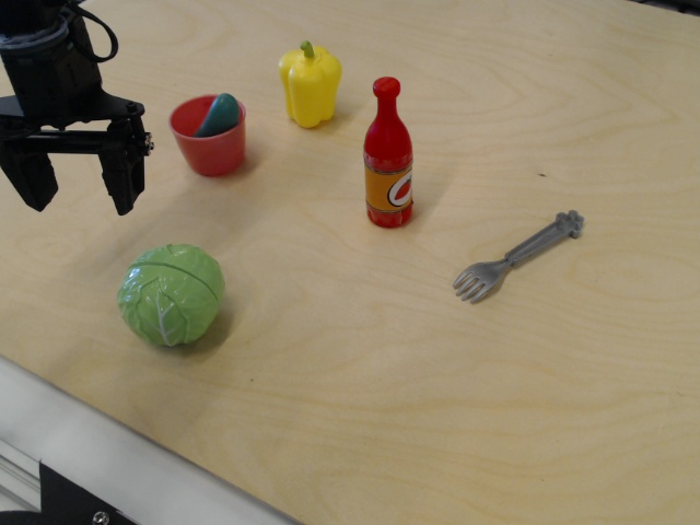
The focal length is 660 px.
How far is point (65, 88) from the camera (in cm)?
35.7
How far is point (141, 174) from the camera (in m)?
0.410
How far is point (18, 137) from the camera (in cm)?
38.4
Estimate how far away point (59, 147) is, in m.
0.385
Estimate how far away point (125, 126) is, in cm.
37.6
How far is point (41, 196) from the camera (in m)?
0.410
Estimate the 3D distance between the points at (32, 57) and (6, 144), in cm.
6.3
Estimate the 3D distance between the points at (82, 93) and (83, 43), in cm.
2.8
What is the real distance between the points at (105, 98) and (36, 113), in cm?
3.7
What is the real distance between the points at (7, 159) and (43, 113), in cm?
4.3
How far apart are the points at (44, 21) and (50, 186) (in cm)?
11.9
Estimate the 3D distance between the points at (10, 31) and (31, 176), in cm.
9.5
